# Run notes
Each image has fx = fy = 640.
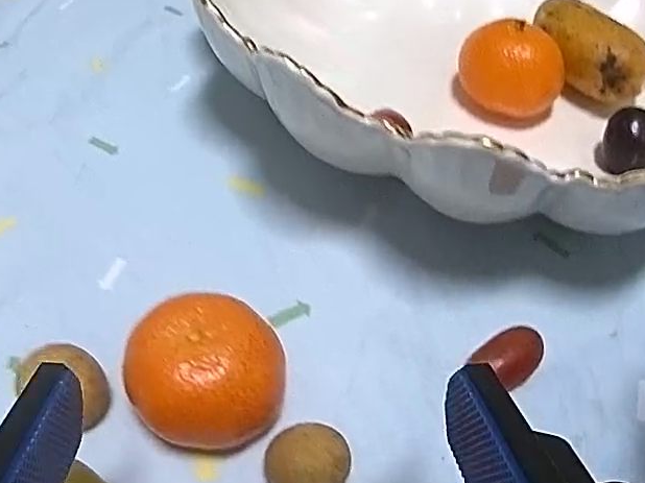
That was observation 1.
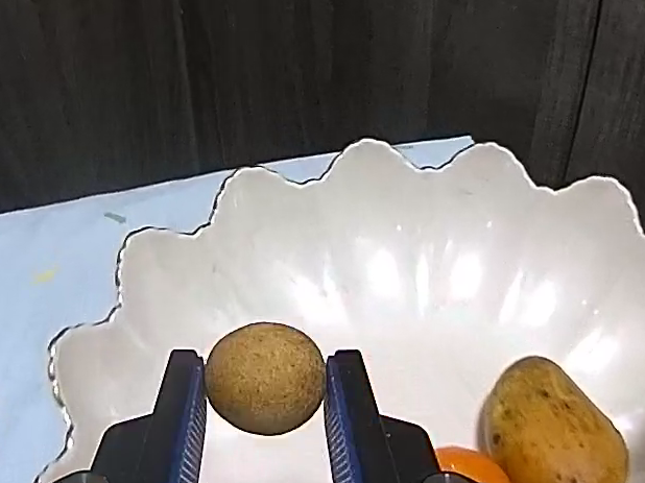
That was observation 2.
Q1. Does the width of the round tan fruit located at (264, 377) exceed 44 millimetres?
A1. no

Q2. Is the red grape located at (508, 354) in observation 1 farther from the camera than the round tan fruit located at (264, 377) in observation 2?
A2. yes

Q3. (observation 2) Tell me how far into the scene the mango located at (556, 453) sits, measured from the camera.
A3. about 200 millimetres

